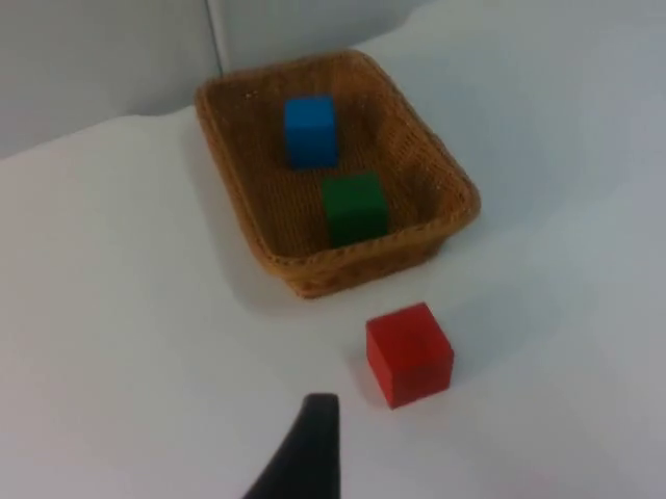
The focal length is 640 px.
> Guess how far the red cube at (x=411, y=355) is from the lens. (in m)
About 0.449 metres.
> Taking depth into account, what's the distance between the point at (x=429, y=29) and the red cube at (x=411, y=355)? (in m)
I'd say 0.553 metres.
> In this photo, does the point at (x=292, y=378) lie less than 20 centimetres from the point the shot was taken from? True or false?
False
